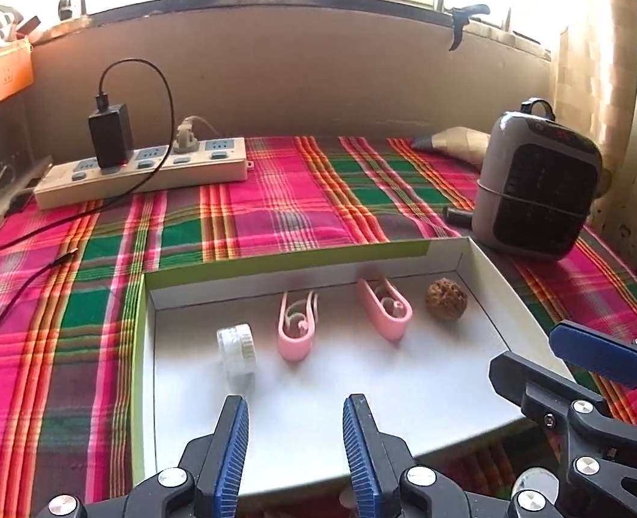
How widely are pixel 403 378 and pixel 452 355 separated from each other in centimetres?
4.2

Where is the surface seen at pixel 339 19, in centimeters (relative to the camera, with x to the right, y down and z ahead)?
(3.8, -36.4, 47.8)

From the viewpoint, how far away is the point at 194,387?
0.193 metres

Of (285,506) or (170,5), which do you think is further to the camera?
(170,5)

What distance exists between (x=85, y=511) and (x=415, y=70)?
2.110ft

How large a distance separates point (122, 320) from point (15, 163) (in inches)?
16.23

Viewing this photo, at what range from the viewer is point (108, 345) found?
211 millimetres

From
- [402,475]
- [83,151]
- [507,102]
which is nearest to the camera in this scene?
[402,475]

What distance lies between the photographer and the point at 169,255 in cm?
28.5

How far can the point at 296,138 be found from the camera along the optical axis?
502 millimetres

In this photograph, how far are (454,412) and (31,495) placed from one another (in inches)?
9.79

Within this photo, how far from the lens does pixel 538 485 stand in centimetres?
13.0

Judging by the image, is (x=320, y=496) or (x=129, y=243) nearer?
(x=320, y=496)

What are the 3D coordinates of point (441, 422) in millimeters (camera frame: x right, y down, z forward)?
(72, 90, 189)

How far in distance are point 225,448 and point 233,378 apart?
0.123m

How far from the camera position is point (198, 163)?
1.222 ft

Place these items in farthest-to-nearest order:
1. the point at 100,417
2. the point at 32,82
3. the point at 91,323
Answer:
the point at 32,82
the point at 91,323
the point at 100,417

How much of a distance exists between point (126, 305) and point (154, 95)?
393 mm

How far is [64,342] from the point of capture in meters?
0.207

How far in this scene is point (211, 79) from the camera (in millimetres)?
498

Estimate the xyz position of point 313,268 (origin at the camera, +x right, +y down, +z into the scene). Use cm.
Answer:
(-0.3, 0.7, 25.2)

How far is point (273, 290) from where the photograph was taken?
0.252m

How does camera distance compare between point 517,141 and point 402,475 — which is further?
point 517,141
